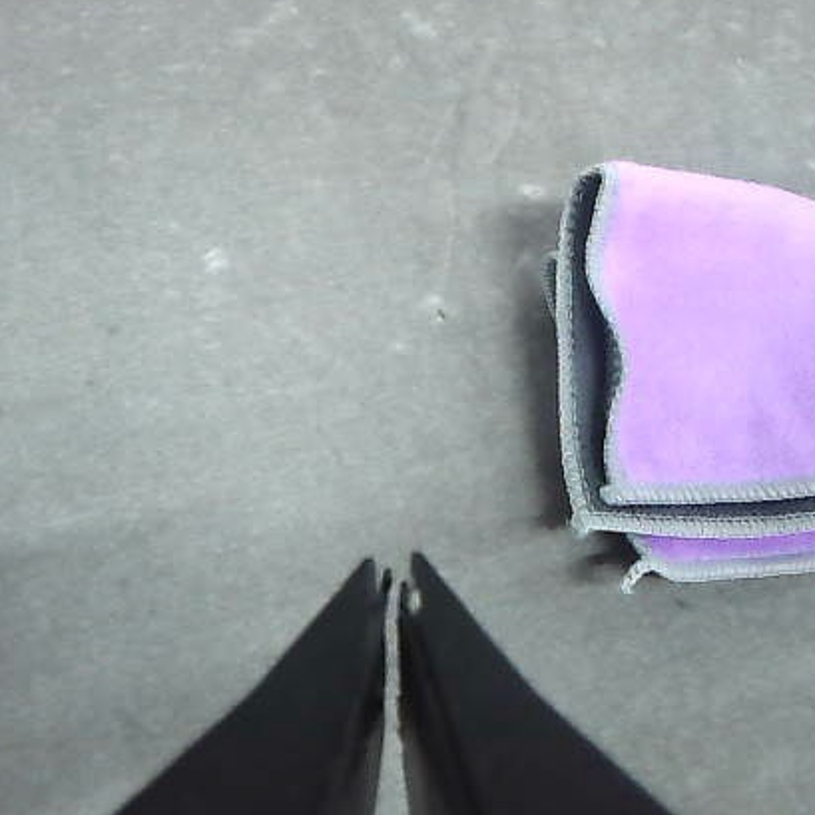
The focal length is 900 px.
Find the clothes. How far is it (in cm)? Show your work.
Pixel: (744, 371)
Endpoints: (724, 180), (765, 576)
Size in the image = √((765 − 724)² + (576 − 180)²) = 398 px
Actual size ≈ 13.4 cm
Distance from the camera = focal length × actual size ÷ size in the image = 900 × 13.4 ÷ 398 = 30.3 cm
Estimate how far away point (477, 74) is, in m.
0.374
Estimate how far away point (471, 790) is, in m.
0.075
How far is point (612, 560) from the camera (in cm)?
28.7
